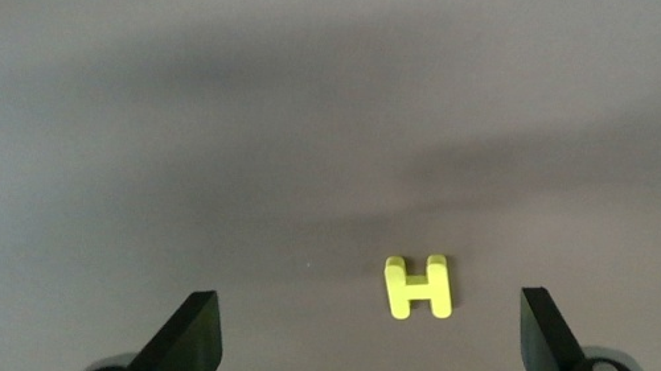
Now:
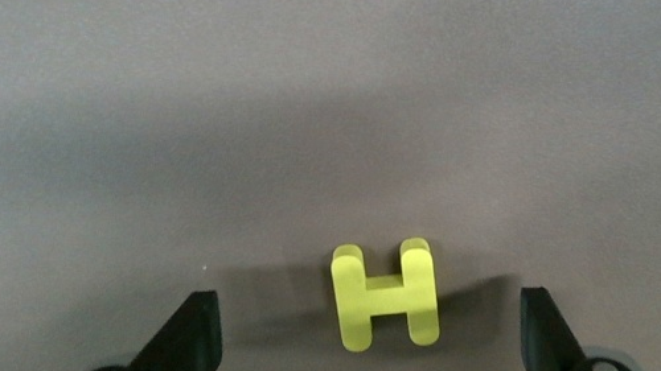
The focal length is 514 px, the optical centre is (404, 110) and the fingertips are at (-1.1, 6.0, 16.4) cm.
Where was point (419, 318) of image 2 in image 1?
[440, 303]
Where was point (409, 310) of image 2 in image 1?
[432, 298]
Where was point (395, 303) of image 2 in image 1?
[423, 292]
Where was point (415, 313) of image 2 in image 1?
[437, 300]
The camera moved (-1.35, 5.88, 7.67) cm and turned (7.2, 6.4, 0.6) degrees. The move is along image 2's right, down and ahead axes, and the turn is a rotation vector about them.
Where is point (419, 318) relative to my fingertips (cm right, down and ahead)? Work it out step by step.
Match in image 1: (440, 303)
Lens distortion: small
With the camera's turn undone = (440, 303) rotated by (-7.2, -6.4, -0.6) degrees = (385, 380)
Parallax in y = 380 - 318 = 62 px
Pixels from centre = 380 - 110 = 270 px
Depth = (focal length · move down - pixels from centre · move ahead) / parallax = (514 · 5.88 - 270 · 7.67) / 62 = (3022.32 - 2070.9) / 62 = 951.42 / 62 = 15.3 cm
Right of the camera = (x - centre x) · depth / focal length = (419 - 404) · 15.3 / 514 = 0.4 cm
Down from the camera = (y - centre y) · depth / focal length = (318 - 110) · 15.3 / 514 = 6.2 cm
Offset = (right, down, depth) - fingertips = (0.4, 6.2, 15.3) - (-1.1, 6.0, 16.4) = (1.5, 0.2, -1.1) cm
Would the fingertips close on that exact spot? yes
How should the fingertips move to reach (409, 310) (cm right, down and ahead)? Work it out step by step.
Match in image 1: (432, 298)
Lens distortion: small
With the camera's turn undone = (432, 298) rotated by (-7.2, -6.4, -0.6) degrees = (377, 375)
Parallax in y = 375 - 310 = 65 px
Pixels from centre = 375 - 110 = 265 px
Depth = (focal length · move down - pixels from centre · move ahead) / parallax = (514 · 5.88 - 265 · 7.67) / 65 = (3022.32 - 2032.55) / 65 = 989.77 / 65 = 15.2 cm
Right of the camera = (x - centre x) · depth / focal length = (409 - 404) · 15.2 / 514 = 0.1 cm
Down from the camera = (y - centre y) · depth / focal length = (310 - 110) · 15.2 / 514 = 5.9 cm
Offset = (right, down, depth) - fingertips = (0.1, 5.9, 15.2) - (-1.1, 6.0, 16.4) = (1.2, -0.1, -1.2) cm
Would the fingertips close on that exact spot? yes
